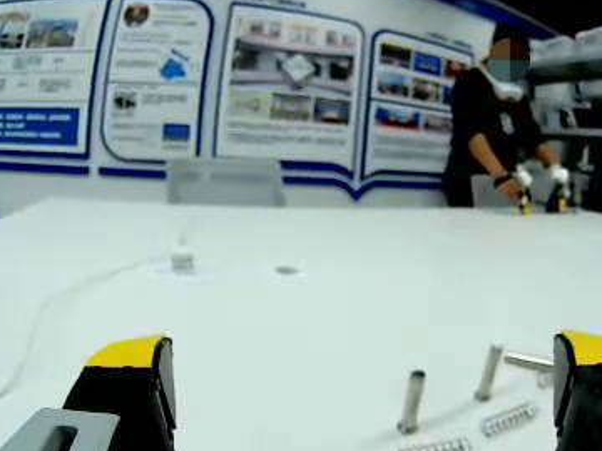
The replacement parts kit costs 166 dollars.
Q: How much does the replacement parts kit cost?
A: 166 dollars
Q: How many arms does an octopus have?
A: An octopus has eight arms.
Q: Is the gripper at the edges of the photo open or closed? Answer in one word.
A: Open
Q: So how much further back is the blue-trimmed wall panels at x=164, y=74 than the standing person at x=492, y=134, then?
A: 0.57 metres
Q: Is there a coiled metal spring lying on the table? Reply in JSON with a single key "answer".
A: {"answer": "yes"}
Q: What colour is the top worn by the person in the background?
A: Black
